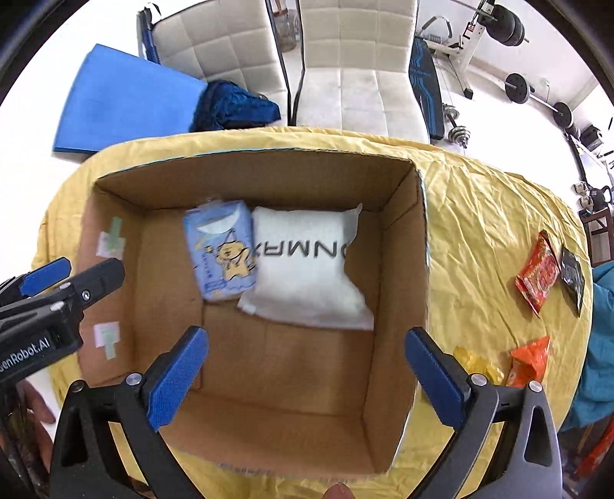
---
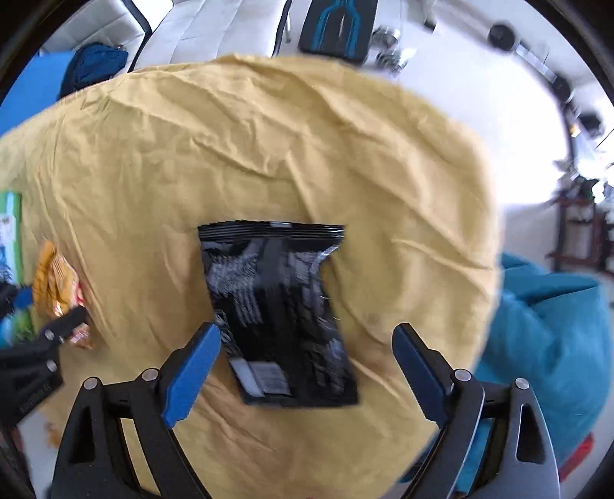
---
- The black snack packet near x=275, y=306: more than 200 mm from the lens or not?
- Nope
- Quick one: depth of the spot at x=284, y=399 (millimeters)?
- Around 146 mm
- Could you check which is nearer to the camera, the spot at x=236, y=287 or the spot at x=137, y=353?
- The spot at x=236, y=287
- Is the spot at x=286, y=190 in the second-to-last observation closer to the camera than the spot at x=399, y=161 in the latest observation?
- Nope
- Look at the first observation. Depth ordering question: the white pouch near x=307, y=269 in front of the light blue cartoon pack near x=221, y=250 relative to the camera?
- Yep
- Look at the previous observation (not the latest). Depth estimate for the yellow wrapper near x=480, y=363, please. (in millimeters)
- Around 194 mm
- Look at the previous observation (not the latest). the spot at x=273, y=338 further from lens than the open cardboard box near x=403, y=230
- Yep
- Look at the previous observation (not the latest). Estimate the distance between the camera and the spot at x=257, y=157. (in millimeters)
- Around 165 mm
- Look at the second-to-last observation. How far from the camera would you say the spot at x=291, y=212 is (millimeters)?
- Around 212 mm
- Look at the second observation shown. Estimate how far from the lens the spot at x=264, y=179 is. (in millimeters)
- Around 128 mm
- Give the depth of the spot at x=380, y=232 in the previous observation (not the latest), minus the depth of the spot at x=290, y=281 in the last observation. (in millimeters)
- 123 mm
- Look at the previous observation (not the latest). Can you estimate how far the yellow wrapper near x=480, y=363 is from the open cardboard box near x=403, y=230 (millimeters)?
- Around 183 mm
